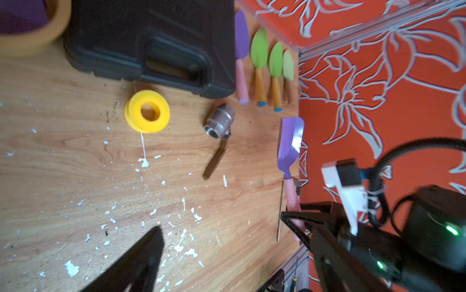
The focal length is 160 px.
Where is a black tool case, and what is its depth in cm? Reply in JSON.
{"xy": [162, 41], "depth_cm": 21.8}
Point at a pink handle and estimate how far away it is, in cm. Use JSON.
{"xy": [241, 88], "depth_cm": 37.4}
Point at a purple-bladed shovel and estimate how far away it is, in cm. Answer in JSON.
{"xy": [241, 32], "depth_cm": 40.3}
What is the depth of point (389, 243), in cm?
22.7
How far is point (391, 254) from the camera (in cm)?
22.1
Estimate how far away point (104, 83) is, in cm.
22.4
